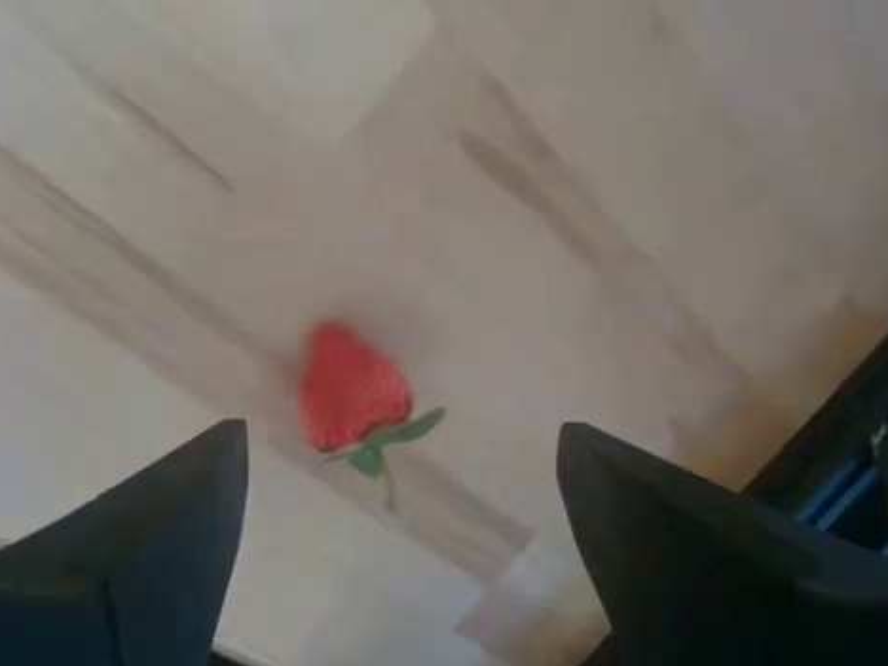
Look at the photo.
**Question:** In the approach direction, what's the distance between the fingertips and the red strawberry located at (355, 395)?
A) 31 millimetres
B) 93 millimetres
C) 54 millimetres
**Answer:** C) 54 millimetres

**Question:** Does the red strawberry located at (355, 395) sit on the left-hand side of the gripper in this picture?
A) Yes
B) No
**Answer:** A) Yes

